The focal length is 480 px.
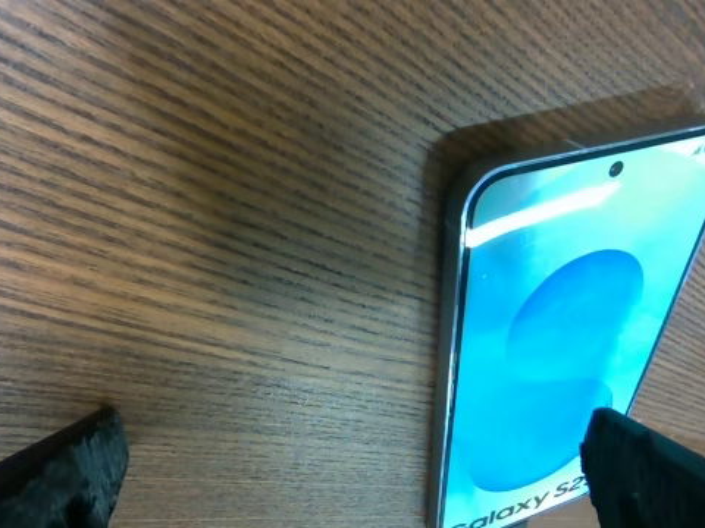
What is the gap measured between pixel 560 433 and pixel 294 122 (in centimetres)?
12.9

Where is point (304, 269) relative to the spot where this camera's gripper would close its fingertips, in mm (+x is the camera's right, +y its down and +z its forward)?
(-9, -33, -1)

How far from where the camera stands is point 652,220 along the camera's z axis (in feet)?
0.362

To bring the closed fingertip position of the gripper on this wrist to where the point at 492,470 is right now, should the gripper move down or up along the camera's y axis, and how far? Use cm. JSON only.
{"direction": "down", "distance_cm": 3.0}

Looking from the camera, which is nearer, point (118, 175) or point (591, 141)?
point (118, 175)

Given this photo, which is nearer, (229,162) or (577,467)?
(229,162)

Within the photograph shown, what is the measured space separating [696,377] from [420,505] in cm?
11.9

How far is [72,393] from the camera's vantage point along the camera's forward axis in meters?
0.090

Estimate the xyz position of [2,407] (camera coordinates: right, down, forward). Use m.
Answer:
(-0.064, 0.026, 0.087)

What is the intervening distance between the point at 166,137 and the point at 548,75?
2.77 inches

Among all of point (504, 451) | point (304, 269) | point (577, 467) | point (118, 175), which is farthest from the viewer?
point (577, 467)

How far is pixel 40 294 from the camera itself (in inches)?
3.09

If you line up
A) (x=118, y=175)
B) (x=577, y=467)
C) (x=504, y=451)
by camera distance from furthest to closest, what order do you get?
(x=577, y=467) → (x=504, y=451) → (x=118, y=175)

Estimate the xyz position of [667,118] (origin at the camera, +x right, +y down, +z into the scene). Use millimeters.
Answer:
(72, -33, 107)

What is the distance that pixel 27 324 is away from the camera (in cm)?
8.1

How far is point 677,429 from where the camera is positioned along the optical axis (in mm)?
202

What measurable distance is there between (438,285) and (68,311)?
7.3 cm

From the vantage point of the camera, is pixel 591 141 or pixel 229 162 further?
pixel 591 141

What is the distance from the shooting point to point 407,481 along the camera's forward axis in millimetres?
147

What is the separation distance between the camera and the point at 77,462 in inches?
3.12

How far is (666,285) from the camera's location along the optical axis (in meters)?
0.126

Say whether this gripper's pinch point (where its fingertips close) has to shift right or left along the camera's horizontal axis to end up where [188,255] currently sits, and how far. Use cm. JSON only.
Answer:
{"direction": "left", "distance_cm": 2.9}

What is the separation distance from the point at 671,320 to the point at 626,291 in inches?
1.86

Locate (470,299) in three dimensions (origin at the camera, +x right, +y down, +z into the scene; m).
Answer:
(0.026, 0.008, 0.103)

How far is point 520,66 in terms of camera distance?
0.088 m

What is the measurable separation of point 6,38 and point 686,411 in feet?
0.803

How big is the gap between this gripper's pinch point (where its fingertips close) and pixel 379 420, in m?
0.033
